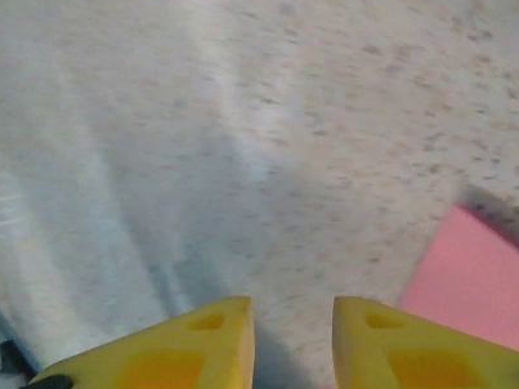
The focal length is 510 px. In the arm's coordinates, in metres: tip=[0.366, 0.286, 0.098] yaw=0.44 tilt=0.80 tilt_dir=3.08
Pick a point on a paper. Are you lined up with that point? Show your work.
Paper: pixel (515, 296)
Going straight down, the gripper lands at: (481, 220)
Gap right in the image ≈ 0.012 m
Gap up in the image ≈ -0.022 m
Image right, in the arm's axes = (cos(yaw), sin(yaw)) = (cos(0.44), sin(0.44)) = (0.905, 0.426)
Image up, in the arm's axes = (-sin(yaw), cos(yaw)) = (-0.426, 0.905)
Move = gap right × image right + gap up × image up = 0.012 × (0.905, 0.426) + (-0.022) × (-0.426, 0.905) = (0.020, -0.015) m
Goal = tip + move = (0.366, 0.286) + (0.020, -0.015) = (0.386, 0.271) m
Distance to move = √(0.020² + (-0.015)²) = 0.025 m
Lined up (within 0.02 m)? 0.025 ≥ 0.02, so no
